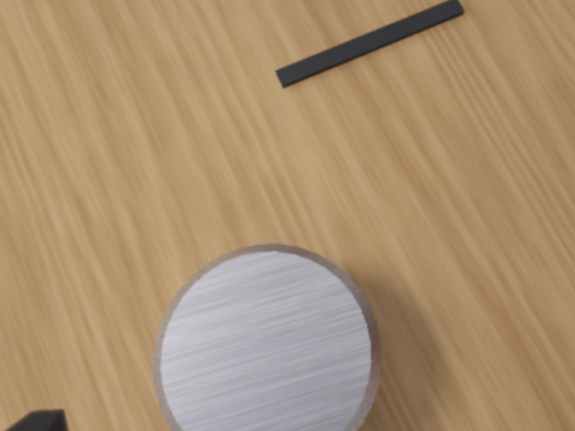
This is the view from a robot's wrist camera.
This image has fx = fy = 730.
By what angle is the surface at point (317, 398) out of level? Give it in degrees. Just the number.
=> 0
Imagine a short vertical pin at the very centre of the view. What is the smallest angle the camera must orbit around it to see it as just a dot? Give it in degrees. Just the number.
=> 15
